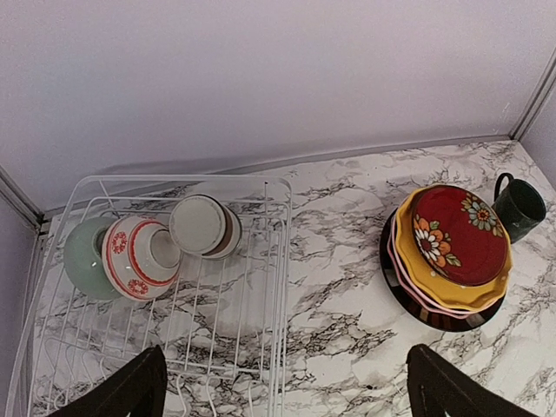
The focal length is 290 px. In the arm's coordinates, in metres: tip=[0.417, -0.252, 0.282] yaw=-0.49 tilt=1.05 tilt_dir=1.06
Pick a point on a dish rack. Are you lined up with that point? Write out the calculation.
Dish rack: pixel (217, 325)
Where the gripper would land, going straight down: (282, 390)
Error right in the image: about -0.083 m
Error up in the image: about 0.084 m
Image right, in the arm's axes = (cos(yaw), sin(yaw)) = (cos(-0.49), sin(-0.49)) = (0.882, -0.471)
Image up, in the arm's axes = (-sin(yaw), cos(yaw)) = (0.471, 0.882)
Move = error right * image right + error up * image up = -0.083 * (0.882, -0.471) + 0.084 * (0.471, 0.882) = (-0.034, 0.113) m
Target = tip + move = (0.417, -0.252) + (-0.034, 0.113) = (0.383, -0.139) m
Length of the move = sqrt((-0.034)^2 + 0.113^2) = 0.118 m
Lined up (within 0.02 m)? 0.118 >= 0.02, so no
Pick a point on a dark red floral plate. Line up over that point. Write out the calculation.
Dark red floral plate: pixel (458, 232)
Where the gripper would land, going straight down: (282, 390)
Error right in the image: about 0.251 m
Error up in the image: about 0.179 m
Image right, in the arm's axes = (cos(yaw), sin(yaw)) = (cos(-0.49), sin(-0.49)) = (0.882, -0.471)
Image up, in the arm's axes = (-sin(yaw), cos(yaw)) = (0.471, 0.882)
Move = error right * image right + error up * image up = 0.251 * (0.882, -0.471) + 0.179 * (0.471, 0.882) = (0.306, 0.040) m
Target = tip + move = (0.417, -0.252) + (0.306, 0.040) = (0.723, -0.212) m
Length of the move = sqrt(0.306^2 + 0.040^2) = 0.309 m
Already lined up (within 0.02 m)? 0.309 >= 0.02, so no
